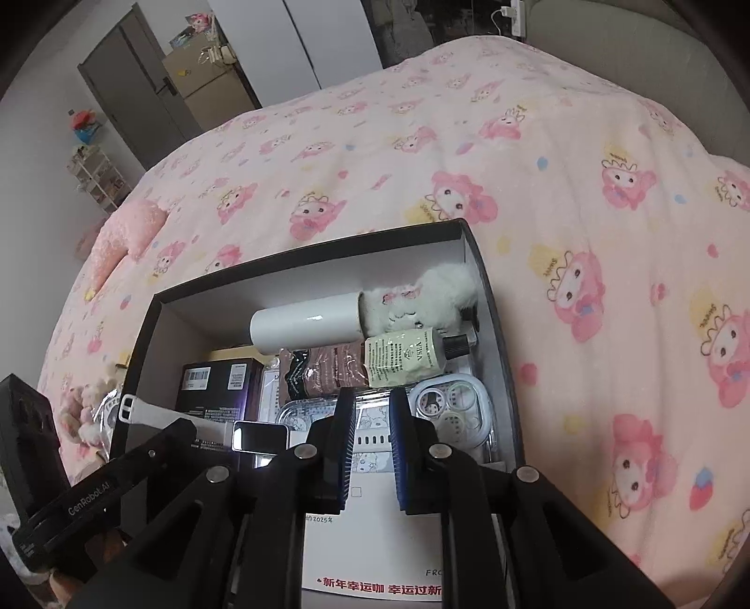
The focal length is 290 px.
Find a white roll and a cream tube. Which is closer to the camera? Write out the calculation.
White roll: at (305, 323), depth ≈ 22.3 cm
Cream tube: at (403, 359), depth ≈ 17.9 cm
Depths: 17.9 < 22.3
Closer to the camera: cream tube
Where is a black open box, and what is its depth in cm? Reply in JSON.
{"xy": [486, 305], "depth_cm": 15.3}
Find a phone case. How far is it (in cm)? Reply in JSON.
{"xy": [450, 403], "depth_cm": 16.9}
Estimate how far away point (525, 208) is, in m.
0.242
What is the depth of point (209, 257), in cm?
38.0
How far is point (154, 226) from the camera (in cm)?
51.0
